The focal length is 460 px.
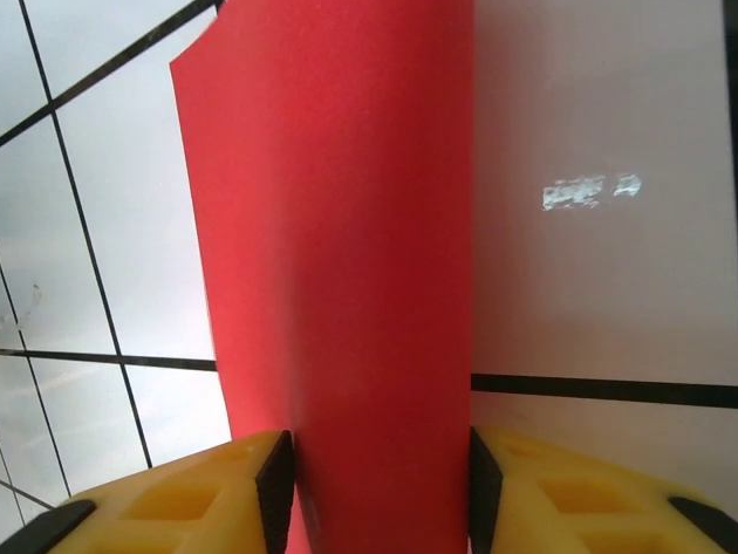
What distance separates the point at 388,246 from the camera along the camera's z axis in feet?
0.249

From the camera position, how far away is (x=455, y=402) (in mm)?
83

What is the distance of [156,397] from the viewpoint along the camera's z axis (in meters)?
0.177

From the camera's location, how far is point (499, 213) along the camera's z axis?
0.290 ft

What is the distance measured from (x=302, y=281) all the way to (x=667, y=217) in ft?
0.204

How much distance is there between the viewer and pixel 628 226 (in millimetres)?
77

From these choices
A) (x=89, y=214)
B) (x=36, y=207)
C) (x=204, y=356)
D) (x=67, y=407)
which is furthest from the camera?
(x=67, y=407)

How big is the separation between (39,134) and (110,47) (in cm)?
6.5

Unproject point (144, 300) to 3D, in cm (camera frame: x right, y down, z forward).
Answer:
(-8.1, 0.8, 16.6)

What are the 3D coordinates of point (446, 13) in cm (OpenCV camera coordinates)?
(1.2, -4.0, 6.9)

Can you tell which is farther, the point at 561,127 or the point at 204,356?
the point at 204,356

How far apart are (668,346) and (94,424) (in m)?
0.234

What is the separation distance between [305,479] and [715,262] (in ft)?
0.273

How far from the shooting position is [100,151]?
161mm

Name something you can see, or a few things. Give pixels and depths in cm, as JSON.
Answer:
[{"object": "paper", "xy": [344, 230], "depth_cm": 7.8}]

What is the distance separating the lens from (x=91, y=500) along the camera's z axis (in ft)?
0.209

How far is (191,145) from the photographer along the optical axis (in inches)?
5.18

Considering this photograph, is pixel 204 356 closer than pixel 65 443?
Yes
